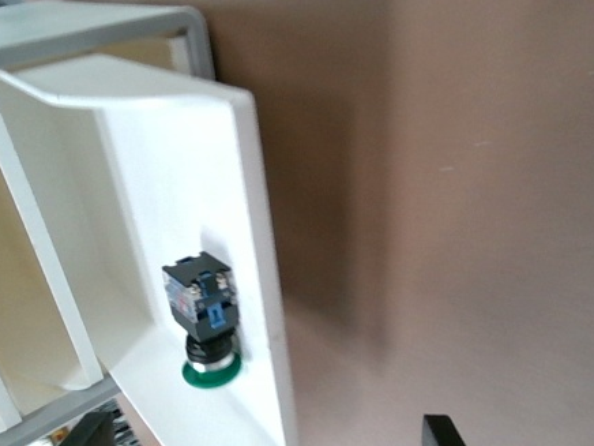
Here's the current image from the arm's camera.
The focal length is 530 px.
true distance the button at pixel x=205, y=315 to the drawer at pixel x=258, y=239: 11cm
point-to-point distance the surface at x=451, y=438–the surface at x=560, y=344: 14cm
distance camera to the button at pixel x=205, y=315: 34cm
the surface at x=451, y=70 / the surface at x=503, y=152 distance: 4cm
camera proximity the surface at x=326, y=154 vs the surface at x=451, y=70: the surface at x=451, y=70
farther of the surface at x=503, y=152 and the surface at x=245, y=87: the surface at x=245, y=87
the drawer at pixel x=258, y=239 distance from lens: 26cm
